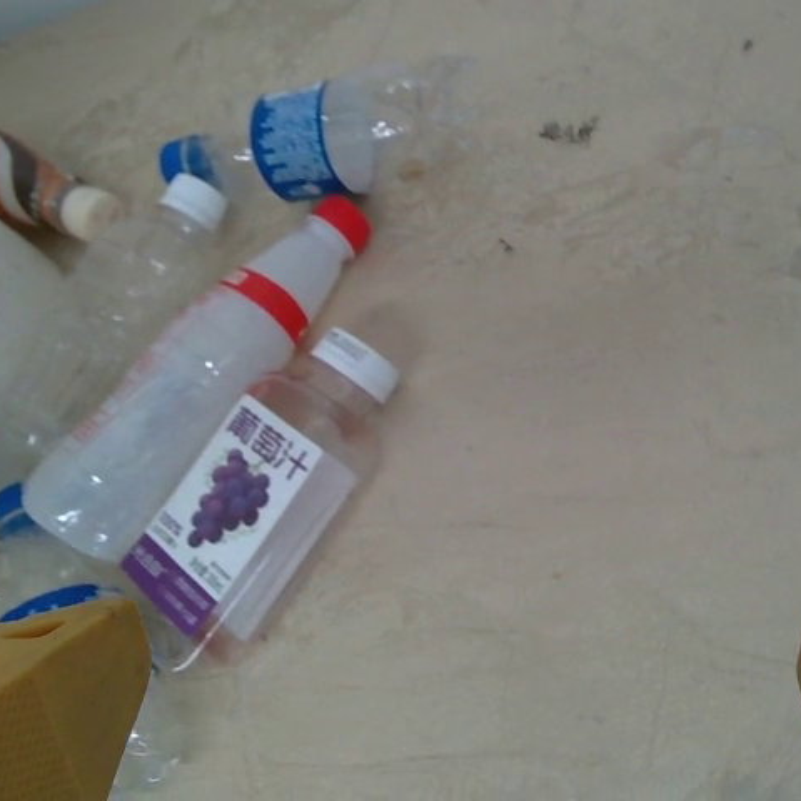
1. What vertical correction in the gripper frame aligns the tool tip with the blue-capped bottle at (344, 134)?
Up by 0.042 meters
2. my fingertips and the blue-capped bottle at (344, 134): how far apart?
Roughly 0.289 meters
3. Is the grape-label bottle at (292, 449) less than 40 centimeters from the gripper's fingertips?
Yes
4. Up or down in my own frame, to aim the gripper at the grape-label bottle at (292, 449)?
Down
